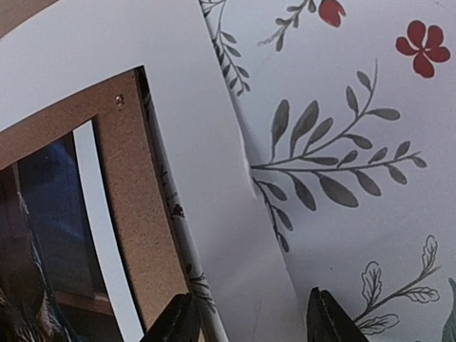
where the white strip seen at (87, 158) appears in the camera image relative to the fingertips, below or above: above
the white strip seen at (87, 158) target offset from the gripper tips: left 7 centimetres; up 3 centimetres; forward 5 centimetres
